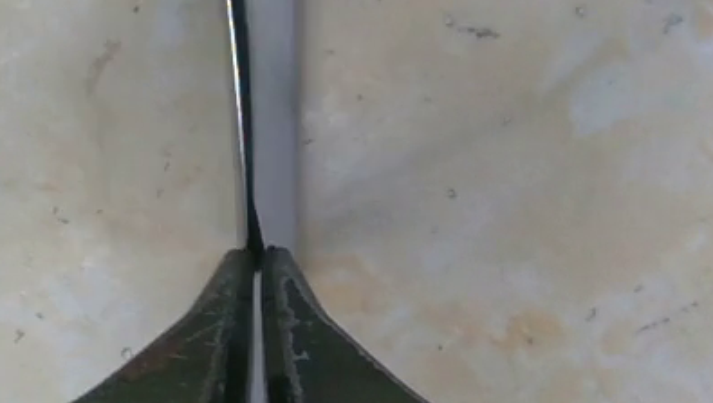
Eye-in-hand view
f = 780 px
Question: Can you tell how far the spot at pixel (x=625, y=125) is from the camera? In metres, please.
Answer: 0.166 m

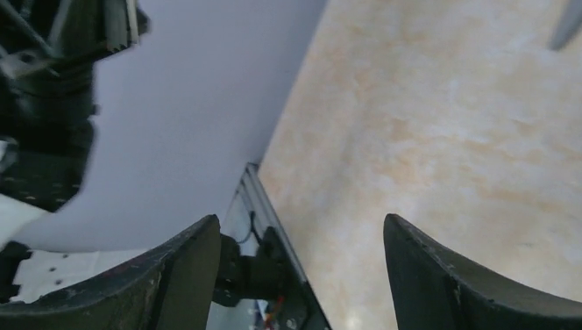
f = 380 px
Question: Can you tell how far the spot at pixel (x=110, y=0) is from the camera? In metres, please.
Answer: 0.193 m

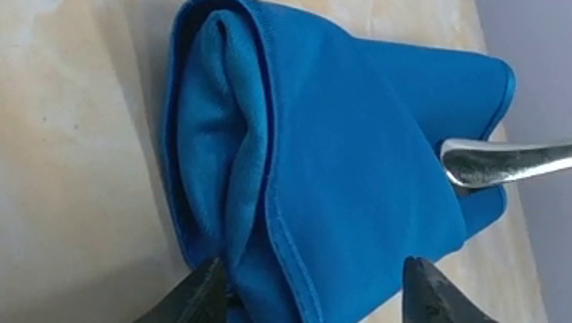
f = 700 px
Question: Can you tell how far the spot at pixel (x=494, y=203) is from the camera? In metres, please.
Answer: 0.346 m

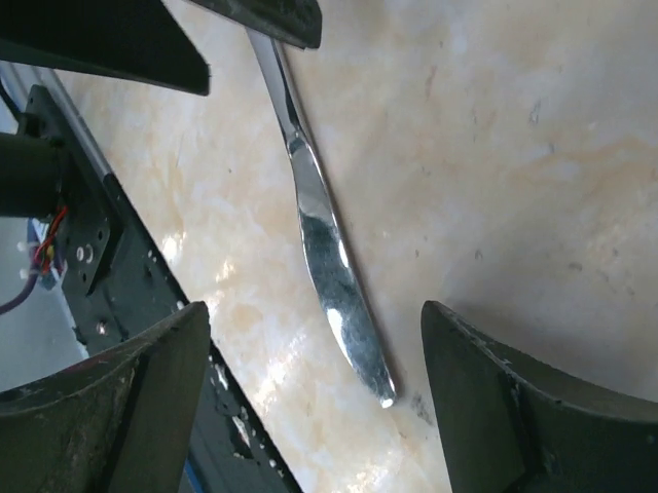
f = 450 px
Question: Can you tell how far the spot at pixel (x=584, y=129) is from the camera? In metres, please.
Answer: 0.126 m

